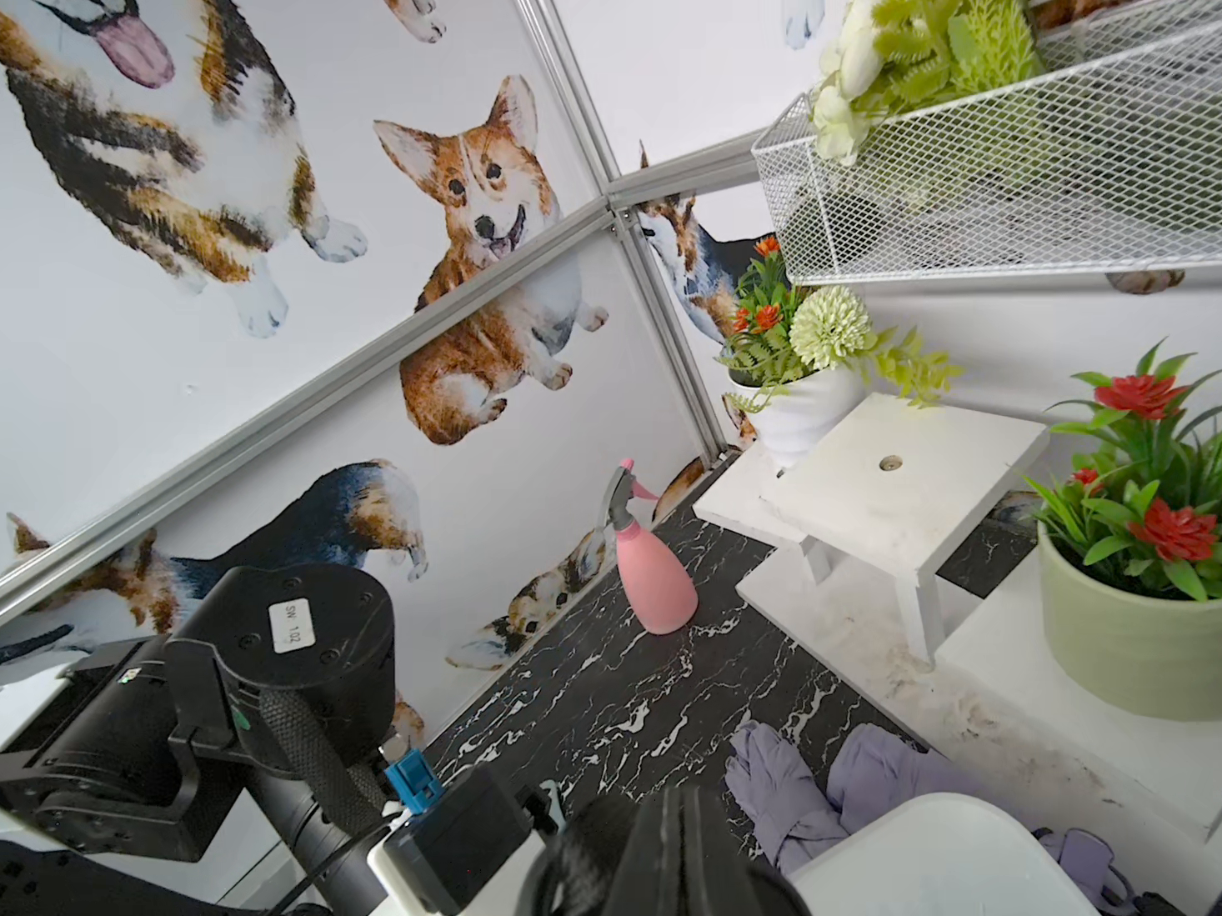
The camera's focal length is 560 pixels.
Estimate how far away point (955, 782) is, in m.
0.425
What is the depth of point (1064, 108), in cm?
30.7
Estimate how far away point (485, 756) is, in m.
0.699
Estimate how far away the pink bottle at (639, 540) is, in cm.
68.1
